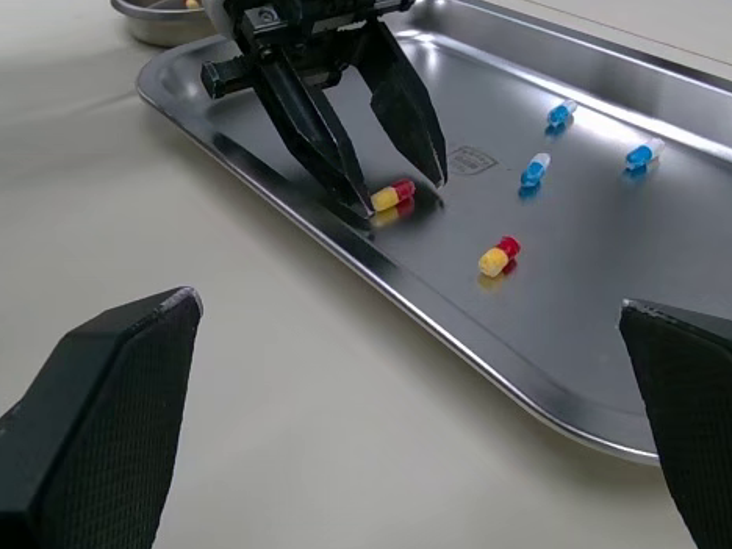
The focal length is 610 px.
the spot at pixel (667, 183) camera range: 27 centimetres
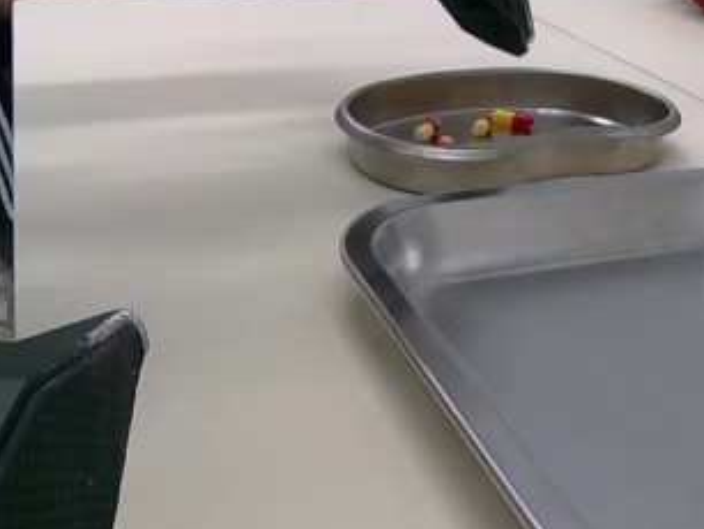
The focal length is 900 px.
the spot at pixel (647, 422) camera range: 27 centimetres
